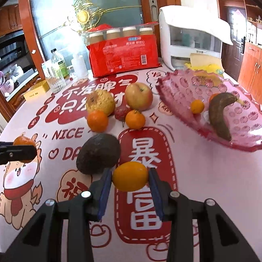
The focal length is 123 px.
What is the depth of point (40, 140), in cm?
27.4
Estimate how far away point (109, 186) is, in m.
0.104
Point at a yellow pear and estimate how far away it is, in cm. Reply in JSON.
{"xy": [100, 101], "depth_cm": 24.8}
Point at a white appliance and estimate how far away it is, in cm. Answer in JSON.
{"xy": [192, 42], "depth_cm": 31.3}
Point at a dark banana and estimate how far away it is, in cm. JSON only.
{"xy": [219, 115], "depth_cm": 18.0}
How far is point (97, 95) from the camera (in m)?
0.253
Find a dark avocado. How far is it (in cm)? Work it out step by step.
Location: (99, 154)
Opposite edges: (86, 141), (111, 169)
Apparent size = √((111 - 86)² + (169 - 141)²) = 38 px
Real size ≈ 5.6 cm
Distance = focal length × real size / apparent size = 123 × 5.6 / 38 = 18.1 cm
